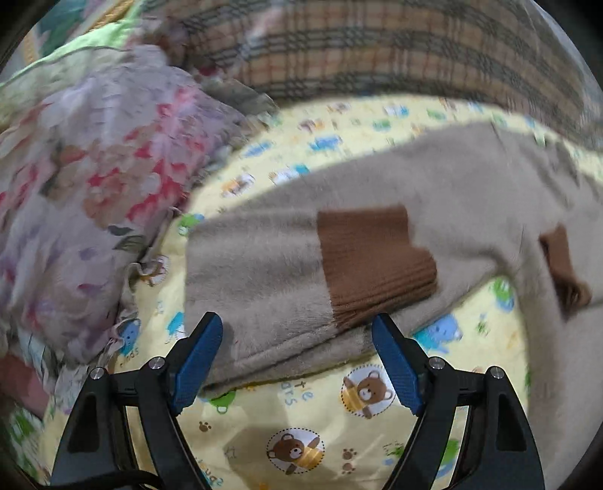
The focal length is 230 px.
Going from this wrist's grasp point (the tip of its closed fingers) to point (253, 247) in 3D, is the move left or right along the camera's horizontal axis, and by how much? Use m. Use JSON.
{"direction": "left", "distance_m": 0.027}

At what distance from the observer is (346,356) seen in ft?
0.359

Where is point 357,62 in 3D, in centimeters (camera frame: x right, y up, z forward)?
(8.3, 26.1, 23.2)

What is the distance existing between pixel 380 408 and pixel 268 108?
0.340 metres

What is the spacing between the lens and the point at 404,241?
138 mm

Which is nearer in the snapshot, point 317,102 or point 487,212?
point 487,212

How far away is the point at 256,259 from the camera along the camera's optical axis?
13.6cm

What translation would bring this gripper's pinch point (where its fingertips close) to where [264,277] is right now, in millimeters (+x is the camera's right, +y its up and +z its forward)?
(-19, 20, 2)

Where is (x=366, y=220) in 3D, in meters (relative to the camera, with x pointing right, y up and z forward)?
(0.045, 0.021, 0.145)

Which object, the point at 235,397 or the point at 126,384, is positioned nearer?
the point at 126,384

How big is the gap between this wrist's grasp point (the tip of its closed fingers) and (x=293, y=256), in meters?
0.033

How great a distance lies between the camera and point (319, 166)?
198mm

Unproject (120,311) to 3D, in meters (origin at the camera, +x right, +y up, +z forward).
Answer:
(-0.140, -0.047, 0.140)

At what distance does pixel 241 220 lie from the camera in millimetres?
156

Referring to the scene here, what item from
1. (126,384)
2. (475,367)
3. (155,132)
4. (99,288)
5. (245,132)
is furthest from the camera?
(245,132)

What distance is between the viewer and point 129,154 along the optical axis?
14.2 centimetres

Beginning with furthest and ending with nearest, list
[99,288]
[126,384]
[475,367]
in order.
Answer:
[99,288] → [475,367] → [126,384]

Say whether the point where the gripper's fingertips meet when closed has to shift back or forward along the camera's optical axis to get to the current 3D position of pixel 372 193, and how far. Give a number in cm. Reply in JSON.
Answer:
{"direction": "forward", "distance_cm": 3.5}

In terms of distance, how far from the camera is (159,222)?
0.562ft

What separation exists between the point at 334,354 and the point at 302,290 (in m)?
0.039

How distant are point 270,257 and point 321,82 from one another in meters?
0.280

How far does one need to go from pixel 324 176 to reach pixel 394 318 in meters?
0.117

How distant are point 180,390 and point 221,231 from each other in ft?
0.364

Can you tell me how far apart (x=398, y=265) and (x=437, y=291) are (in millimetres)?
32

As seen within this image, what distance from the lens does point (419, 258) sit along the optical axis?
121 mm

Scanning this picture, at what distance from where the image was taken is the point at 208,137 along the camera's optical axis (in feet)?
0.723

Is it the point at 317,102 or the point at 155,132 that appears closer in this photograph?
the point at 155,132
